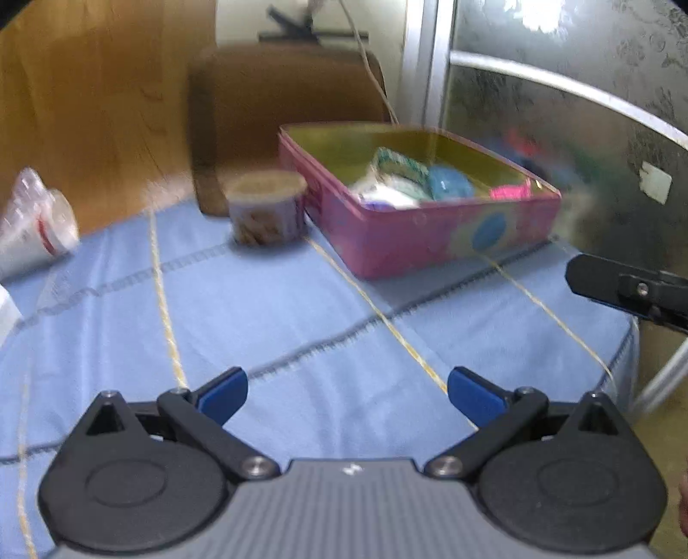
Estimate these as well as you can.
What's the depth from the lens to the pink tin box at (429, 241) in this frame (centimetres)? Maybe 29 cm.
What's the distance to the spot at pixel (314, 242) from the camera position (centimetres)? 33 cm from the camera.
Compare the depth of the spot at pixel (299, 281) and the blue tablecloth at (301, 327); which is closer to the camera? The blue tablecloth at (301, 327) sits closer.
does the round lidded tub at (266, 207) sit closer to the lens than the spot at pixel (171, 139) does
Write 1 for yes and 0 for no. 1
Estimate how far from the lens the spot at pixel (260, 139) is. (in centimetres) Estimated at 47 cm.
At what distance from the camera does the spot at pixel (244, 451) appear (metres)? It's roughly 0.06 m from the lens.
